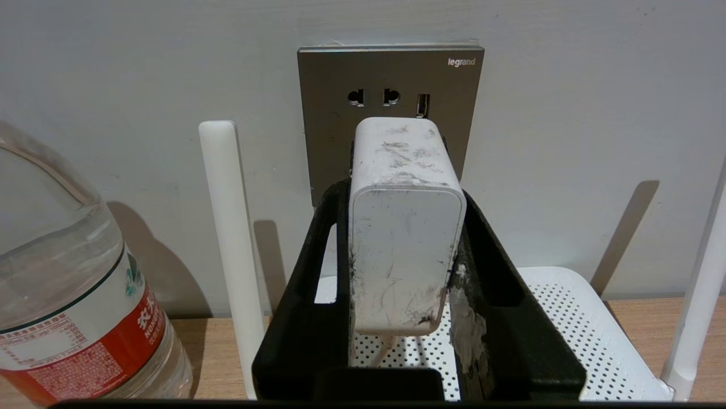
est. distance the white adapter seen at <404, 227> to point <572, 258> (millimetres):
228
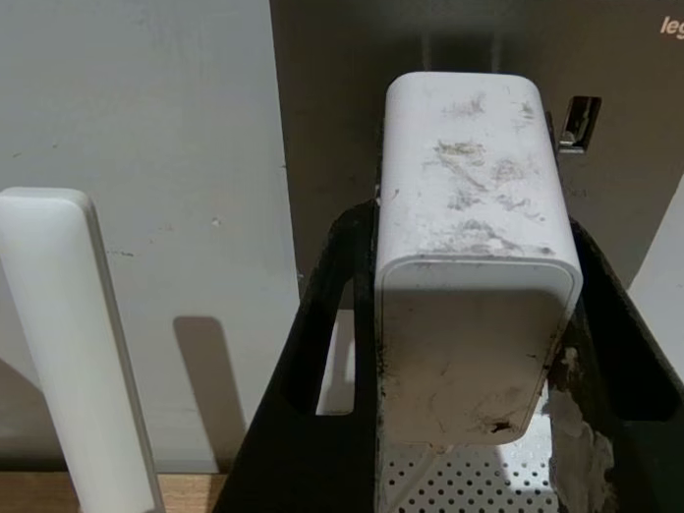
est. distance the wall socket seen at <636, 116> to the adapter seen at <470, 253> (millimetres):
59
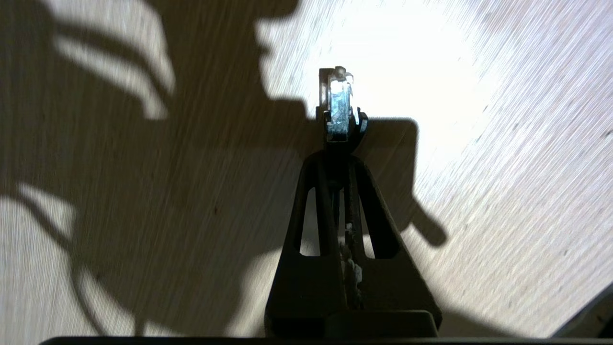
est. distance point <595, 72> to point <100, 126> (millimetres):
179
